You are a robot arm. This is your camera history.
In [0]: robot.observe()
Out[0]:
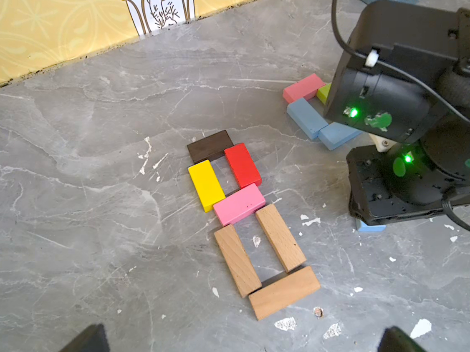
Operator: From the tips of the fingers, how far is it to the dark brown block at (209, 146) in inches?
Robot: 12.2
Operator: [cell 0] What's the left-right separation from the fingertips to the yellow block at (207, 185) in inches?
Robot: 1.5 to the left
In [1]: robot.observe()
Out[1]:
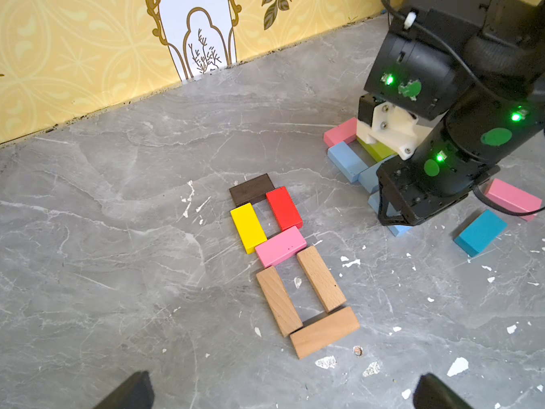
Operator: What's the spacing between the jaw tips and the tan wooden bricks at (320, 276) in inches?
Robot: 9.0
